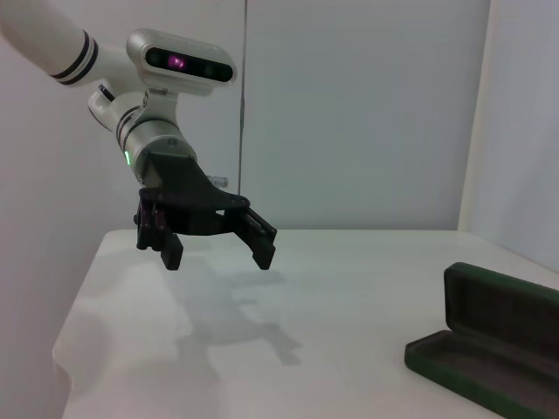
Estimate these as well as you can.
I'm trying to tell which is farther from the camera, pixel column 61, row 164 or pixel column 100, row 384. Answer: pixel column 61, row 164
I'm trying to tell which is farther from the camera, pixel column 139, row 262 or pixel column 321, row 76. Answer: pixel column 321, row 76
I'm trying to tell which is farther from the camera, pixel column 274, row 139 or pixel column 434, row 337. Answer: pixel column 274, row 139
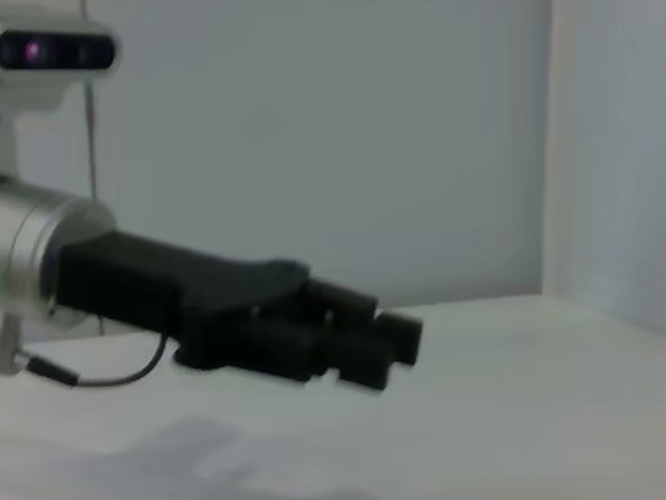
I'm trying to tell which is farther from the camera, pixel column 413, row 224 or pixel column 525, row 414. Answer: pixel column 413, row 224
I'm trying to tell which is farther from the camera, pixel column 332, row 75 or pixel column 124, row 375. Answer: pixel column 332, row 75
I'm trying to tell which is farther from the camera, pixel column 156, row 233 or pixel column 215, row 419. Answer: pixel column 156, row 233
